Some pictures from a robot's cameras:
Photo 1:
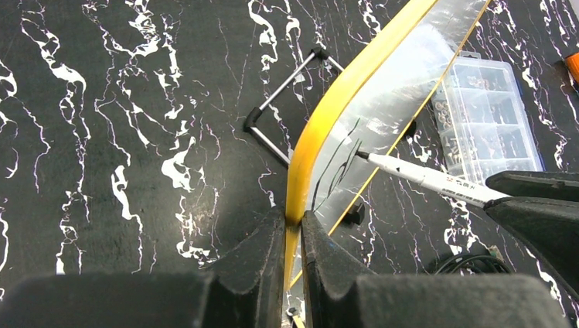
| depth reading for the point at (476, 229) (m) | 0.445 |
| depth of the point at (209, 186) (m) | 0.344 |
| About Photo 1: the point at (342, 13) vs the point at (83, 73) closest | point at (83, 73) |
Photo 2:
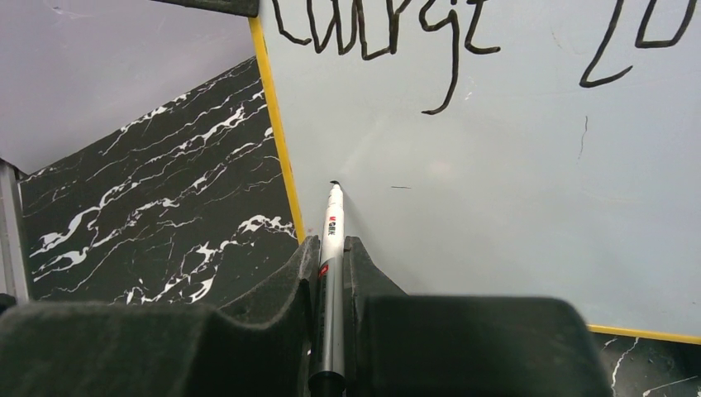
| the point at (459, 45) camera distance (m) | 0.154 |
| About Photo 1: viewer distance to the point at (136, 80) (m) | 0.350 |
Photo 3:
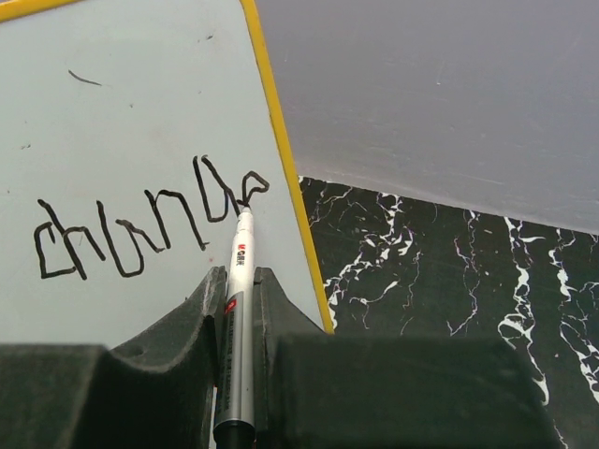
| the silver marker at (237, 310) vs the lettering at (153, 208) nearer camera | silver marker |
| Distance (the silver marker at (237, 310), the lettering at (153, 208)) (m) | 0.087 |
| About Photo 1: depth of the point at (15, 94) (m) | 0.309 |
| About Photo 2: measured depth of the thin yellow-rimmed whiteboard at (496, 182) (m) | 0.189 |
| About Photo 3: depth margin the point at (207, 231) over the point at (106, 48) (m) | 0.042 |
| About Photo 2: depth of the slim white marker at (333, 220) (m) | 0.169 |
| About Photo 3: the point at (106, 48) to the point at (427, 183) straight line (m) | 0.372 |
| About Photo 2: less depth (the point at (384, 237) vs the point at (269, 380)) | point at (269, 380) |
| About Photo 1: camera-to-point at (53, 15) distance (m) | 0.340 |
